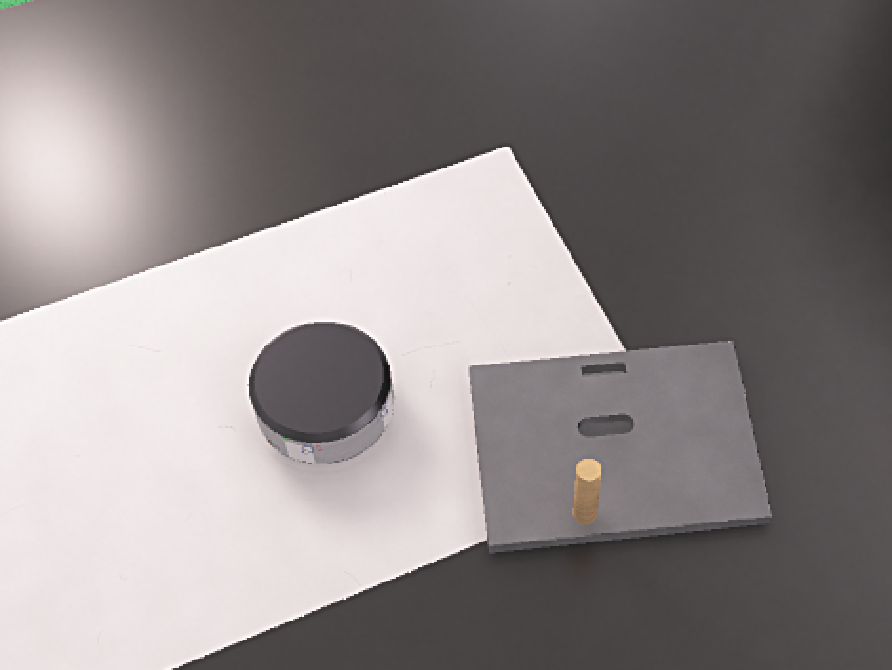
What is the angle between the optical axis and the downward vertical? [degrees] Roughly 33°
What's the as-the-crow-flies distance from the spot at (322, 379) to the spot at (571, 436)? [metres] Roughly 0.153 m
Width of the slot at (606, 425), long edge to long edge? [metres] Roughly 0.014 m
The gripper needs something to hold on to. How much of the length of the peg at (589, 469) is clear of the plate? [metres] Roughly 0.056 m
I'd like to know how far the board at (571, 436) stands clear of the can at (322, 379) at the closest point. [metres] Roughly 0.048 m
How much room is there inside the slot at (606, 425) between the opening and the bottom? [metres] Roughly 0.008 m
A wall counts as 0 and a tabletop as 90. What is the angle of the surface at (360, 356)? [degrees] Roughly 90°
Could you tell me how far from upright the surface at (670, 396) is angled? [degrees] Roughly 90°
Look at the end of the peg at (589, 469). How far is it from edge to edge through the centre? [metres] Roughly 0.014 m
